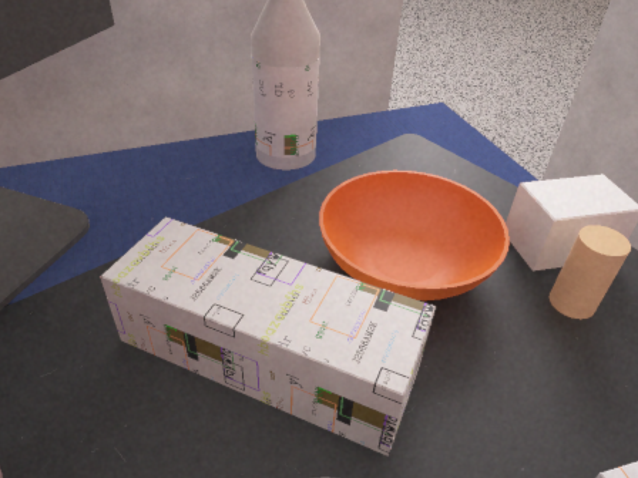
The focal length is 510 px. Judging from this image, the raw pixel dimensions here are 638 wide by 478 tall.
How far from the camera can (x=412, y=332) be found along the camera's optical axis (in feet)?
0.98

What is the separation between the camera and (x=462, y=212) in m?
0.46

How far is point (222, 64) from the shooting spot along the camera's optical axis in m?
0.71

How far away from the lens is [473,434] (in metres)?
0.32

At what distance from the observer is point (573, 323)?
1.305ft

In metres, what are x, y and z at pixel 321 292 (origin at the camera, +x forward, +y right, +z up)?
(0.321, 0.001, -0.033)

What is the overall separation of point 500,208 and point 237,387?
31.5cm

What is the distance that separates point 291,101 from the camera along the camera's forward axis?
1.634ft

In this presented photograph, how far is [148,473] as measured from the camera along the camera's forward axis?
0.30 meters

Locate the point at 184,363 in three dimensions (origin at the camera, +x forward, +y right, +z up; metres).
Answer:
(0.347, -0.091, -0.084)

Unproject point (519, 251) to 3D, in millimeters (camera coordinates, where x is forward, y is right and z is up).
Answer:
(456, 175, -11)

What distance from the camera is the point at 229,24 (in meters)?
0.68

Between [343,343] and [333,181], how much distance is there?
26.9cm

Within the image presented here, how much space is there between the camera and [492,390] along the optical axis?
0.35 metres
